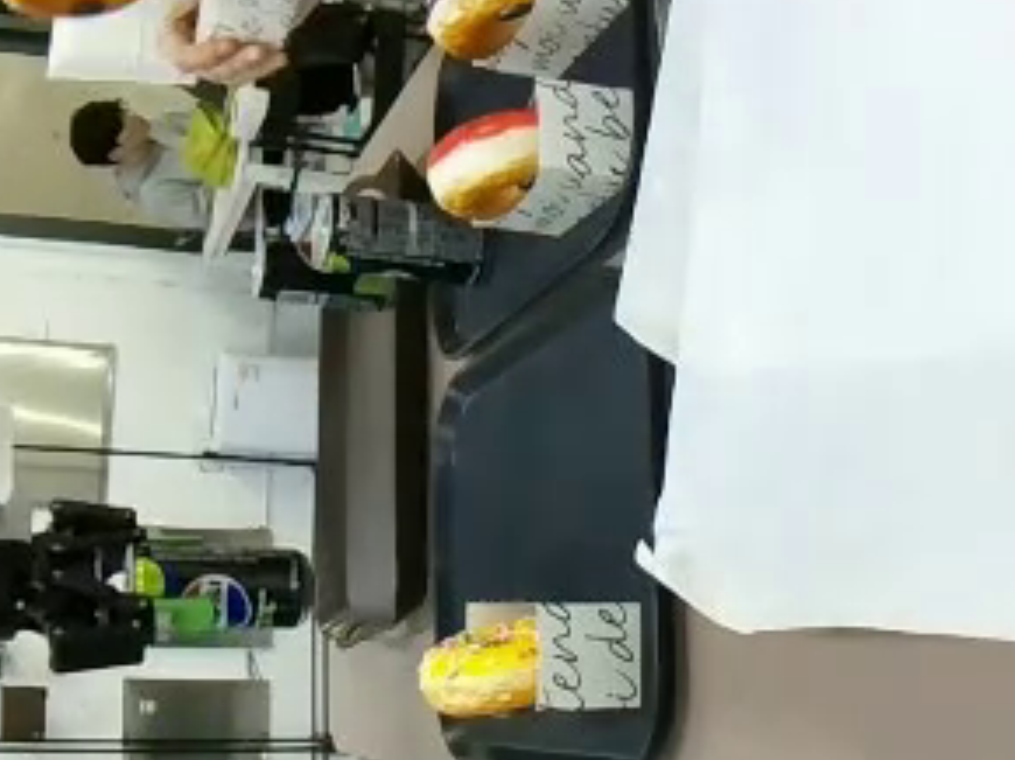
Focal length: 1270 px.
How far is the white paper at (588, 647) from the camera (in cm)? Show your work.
Physical span: about 5.1 cm
Edge pixels: (588, 604), (588, 709)
Apparent span = 709 - 604 = 105 px
Depth = focal length * physical span / apparent span = 1270 * 5.1 / 105 = 61.7 cm
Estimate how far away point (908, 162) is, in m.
0.409
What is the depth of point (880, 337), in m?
0.416
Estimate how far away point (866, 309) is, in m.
0.424
